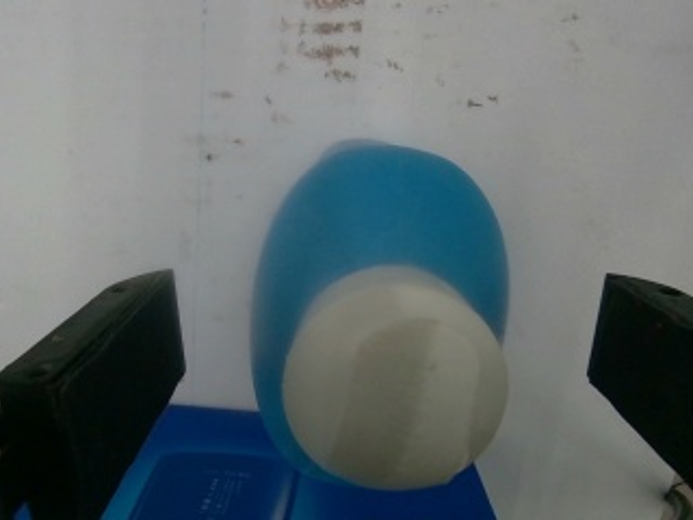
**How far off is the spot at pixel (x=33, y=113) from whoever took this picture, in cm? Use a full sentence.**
Along the camera's viewing axis, the spot at pixel (x=33, y=113) is 23.6 centimeters out.

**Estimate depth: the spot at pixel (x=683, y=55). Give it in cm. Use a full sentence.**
Seen from the camera, the spot at pixel (x=683, y=55) lies at a depth of 23.7 centimeters.

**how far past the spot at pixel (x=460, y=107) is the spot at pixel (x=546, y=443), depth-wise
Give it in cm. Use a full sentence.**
From the camera, the spot at pixel (x=546, y=443) is more distant than the spot at pixel (x=460, y=107) by 4.6 centimeters.

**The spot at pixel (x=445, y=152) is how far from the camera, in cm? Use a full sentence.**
The spot at pixel (x=445, y=152) lies at roughly 24.4 centimeters from the camera.

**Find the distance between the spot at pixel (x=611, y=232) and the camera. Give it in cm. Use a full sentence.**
Looking through the camera, the spot at pixel (x=611, y=232) is about 25.6 centimeters away.

